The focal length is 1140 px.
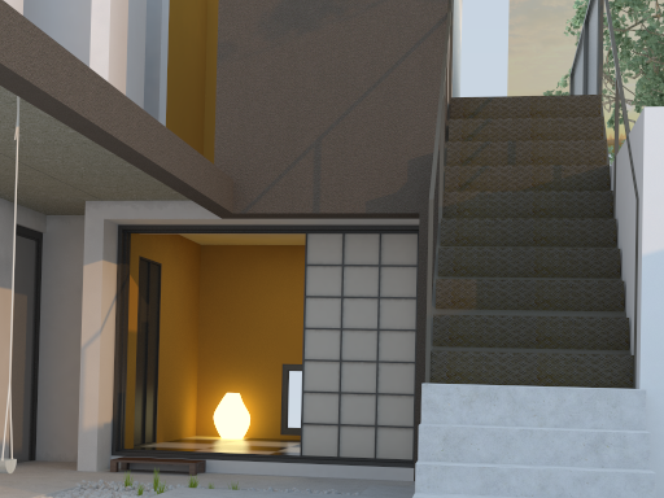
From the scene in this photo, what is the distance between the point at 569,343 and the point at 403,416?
2.79m

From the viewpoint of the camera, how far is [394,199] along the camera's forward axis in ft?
28.2

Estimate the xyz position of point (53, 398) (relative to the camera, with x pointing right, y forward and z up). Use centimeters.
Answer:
(-246, 996, -132)

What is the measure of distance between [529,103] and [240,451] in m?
3.80

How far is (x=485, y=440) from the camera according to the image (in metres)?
5.87

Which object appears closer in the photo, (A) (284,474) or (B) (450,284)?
(B) (450,284)

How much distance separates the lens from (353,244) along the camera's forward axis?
30.9ft

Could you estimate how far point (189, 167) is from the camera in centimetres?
751

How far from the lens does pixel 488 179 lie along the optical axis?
8.06 m

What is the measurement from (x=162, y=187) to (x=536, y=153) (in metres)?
2.72

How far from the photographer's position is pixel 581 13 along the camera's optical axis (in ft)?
47.6

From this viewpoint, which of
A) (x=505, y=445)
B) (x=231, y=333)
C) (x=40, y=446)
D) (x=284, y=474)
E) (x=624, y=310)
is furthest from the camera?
(x=231, y=333)

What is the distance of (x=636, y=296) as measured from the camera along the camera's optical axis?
6371 mm

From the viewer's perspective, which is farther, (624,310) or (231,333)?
(231,333)

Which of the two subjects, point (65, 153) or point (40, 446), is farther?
point (40, 446)

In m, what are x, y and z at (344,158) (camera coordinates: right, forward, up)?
(0.09, 8.69, 0.67)

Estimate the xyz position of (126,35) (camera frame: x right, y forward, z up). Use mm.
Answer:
(-1752, 9831, 1808)

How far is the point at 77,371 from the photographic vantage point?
9958mm

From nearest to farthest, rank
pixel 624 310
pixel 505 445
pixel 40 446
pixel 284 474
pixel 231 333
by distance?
pixel 505 445 → pixel 624 310 → pixel 284 474 → pixel 40 446 → pixel 231 333

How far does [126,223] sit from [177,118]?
86.6 inches

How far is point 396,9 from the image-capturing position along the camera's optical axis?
8.77m

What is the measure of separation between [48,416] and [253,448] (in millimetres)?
1884

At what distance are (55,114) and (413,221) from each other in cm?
404
